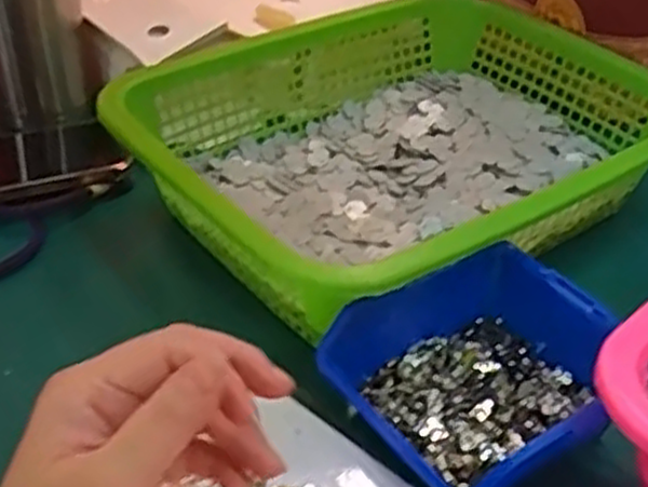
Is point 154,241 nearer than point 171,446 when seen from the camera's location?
No

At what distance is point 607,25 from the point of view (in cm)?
66.2

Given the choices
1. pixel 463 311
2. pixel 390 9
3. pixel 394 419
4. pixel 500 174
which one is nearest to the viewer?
pixel 394 419

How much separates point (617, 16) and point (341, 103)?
0.733 feet

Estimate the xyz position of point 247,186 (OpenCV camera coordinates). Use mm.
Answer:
(-52, -39, 580)

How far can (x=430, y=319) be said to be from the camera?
1.563 ft

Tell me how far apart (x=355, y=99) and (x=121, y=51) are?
0.193m

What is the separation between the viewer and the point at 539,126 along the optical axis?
0.634 m

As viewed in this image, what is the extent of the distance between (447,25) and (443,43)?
0.015 m

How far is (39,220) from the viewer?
0.570 metres

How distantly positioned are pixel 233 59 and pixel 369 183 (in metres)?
0.129

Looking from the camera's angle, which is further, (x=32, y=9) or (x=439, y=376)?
(x=32, y=9)

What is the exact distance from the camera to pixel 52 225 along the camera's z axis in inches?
22.41

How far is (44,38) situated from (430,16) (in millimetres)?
302

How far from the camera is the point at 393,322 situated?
1.525 ft

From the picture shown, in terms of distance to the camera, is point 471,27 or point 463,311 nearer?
point 463,311

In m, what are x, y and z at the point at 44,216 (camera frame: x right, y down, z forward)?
(-0.188, -0.018, 0.572)

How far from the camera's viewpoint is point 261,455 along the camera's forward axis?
315 mm

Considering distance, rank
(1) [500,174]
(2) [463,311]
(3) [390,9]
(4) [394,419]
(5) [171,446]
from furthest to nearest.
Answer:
(3) [390,9] → (1) [500,174] → (2) [463,311] → (4) [394,419] → (5) [171,446]

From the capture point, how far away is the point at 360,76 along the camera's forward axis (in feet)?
2.219

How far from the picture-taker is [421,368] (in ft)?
1.510

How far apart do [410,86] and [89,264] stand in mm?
286

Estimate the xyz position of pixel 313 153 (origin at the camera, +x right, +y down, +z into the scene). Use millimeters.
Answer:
(-8, -67, 630)
